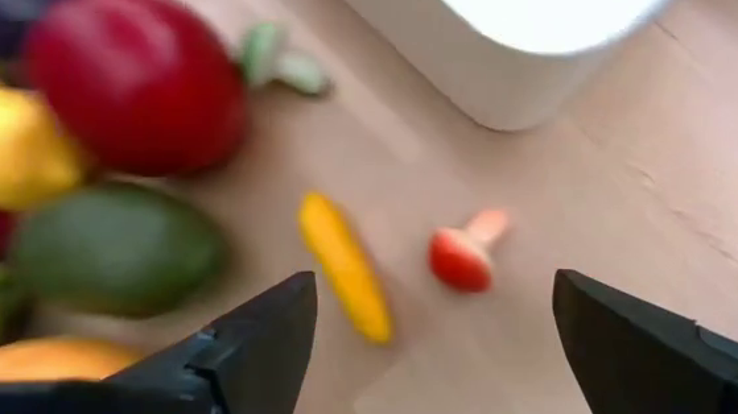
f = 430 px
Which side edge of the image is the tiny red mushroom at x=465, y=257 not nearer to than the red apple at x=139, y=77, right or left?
left
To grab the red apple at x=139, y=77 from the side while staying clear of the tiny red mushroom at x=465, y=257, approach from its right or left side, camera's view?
left
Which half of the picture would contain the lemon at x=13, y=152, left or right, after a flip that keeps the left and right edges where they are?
left
